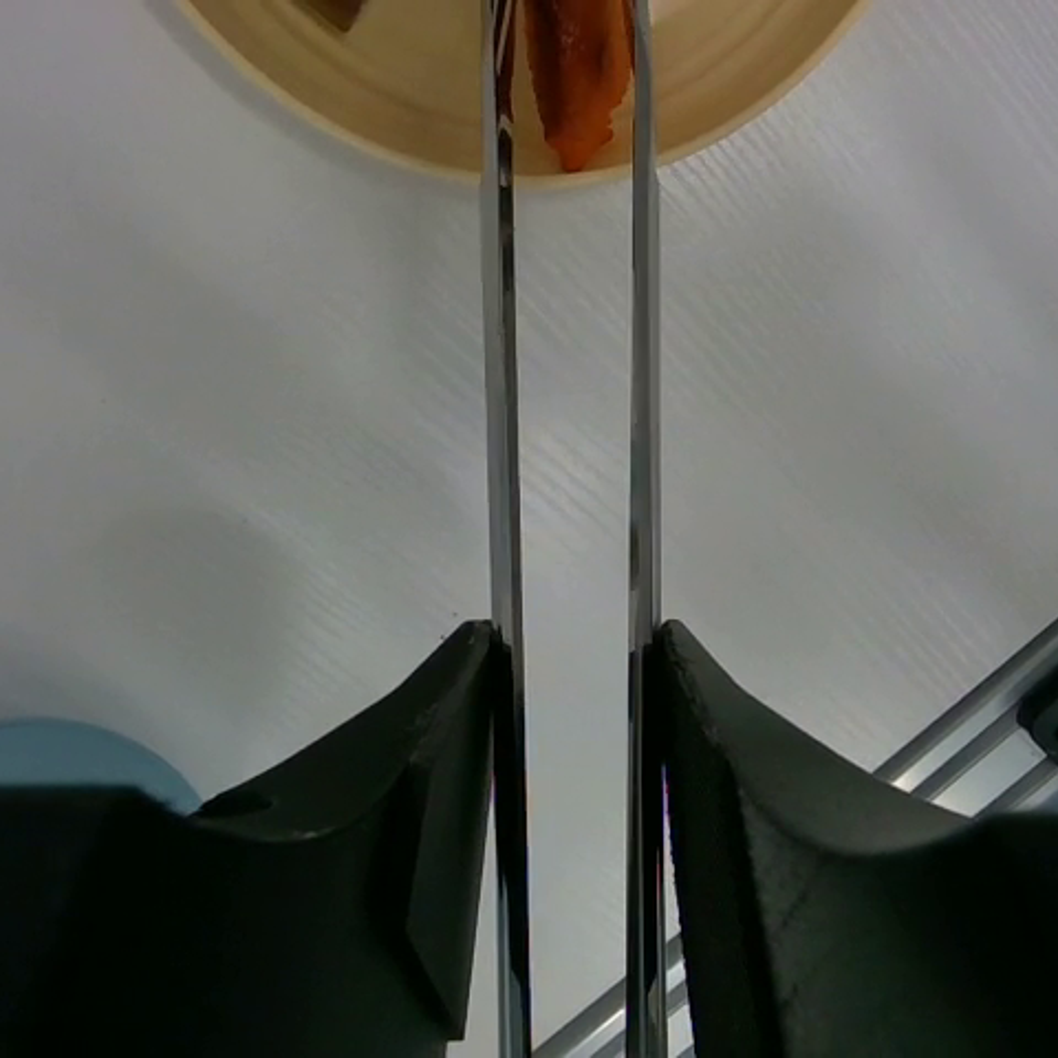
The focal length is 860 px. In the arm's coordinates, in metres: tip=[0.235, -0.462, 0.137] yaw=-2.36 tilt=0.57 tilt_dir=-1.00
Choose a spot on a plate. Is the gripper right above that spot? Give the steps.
Plate: pixel (391, 87)
Spot straight below the gripper: (524, 470)
Error right in the image ≈ -0.032 m
Error up in the image ≈ 0.105 m
Image right, in the arm's axes = (cos(yaw), sin(yaw)) = (cos(-2.36), sin(-2.36)) = (-0.710, -0.704)
Image up, in the arm's axes = (-sin(yaw), cos(yaw)) = (0.704, -0.710)
Move = error right · image right + error up · image up = -0.032 · (-0.710, -0.704) + 0.105 · (0.704, -0.710) = (0.097, -0.052) m
New position = tip + move = (0.235, -0.462) + (0.097, -0.052) = (0.332, -0.514) m
Length of the move = √(0.097² + (-0.052)²) = 0.110 m
Lined up (within 0.02 m)? 0.110 ≥ 0.02, so no
